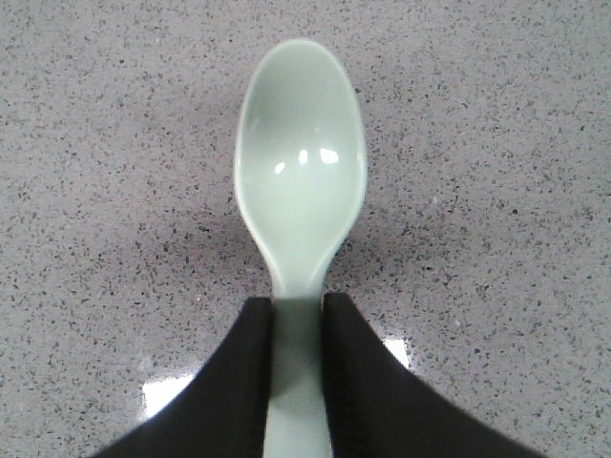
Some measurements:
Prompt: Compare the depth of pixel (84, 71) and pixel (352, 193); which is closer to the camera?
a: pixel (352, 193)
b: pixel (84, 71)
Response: a

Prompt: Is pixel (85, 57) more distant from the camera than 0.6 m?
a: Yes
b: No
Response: b

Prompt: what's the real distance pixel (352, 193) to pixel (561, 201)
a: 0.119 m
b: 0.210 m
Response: b

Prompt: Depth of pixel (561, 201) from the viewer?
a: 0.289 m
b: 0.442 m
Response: a

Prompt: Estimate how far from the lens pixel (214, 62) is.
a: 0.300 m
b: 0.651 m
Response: a

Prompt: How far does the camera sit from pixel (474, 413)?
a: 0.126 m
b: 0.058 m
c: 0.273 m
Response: c

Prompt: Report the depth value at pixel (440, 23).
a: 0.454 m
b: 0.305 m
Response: b

